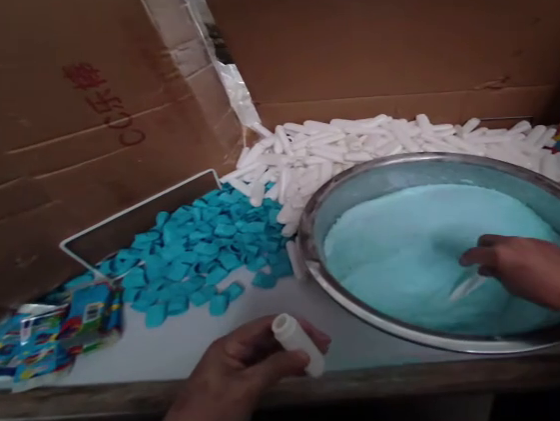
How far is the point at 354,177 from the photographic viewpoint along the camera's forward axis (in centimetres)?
49.3

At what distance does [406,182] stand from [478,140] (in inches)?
7.18

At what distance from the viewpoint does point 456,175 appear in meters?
0.483

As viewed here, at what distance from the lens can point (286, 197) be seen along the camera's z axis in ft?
1.775

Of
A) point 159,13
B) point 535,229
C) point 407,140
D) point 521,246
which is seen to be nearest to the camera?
point 521,246

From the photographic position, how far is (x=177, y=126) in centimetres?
49.4

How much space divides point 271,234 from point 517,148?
52.1 centimetres

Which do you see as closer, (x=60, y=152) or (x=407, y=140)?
(x=60, y=152)

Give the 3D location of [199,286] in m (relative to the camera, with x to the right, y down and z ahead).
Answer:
(-0.104, 0.133, 0.498)

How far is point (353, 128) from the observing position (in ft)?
1.940

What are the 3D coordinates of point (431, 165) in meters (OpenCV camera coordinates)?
(0.253, -0.097, 0.483)

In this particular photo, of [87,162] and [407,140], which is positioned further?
[407,140]

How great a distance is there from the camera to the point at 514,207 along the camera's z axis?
41.3 centimetres

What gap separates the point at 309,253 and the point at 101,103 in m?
0.345

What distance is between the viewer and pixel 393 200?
499mm

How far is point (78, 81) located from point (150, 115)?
0.096m

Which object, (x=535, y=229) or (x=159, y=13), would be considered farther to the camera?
(x=159, y=13)

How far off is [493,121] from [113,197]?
0.710 meters

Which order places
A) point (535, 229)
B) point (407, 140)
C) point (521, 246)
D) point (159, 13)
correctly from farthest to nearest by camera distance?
point (407, 140) → point (159, 13) → point (535, 229) → point (521, 246)

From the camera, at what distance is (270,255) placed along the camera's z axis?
50.6 cm

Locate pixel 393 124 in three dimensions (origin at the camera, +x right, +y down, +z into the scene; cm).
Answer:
(22.8, -22.8, 57.9)

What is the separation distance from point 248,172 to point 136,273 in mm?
261

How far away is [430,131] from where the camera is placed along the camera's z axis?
0.567 meters
